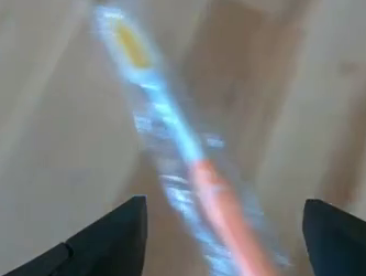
The orange-and-white wrapped toothbrush located at [202, 210] sits thirteen centimetres from the camera.
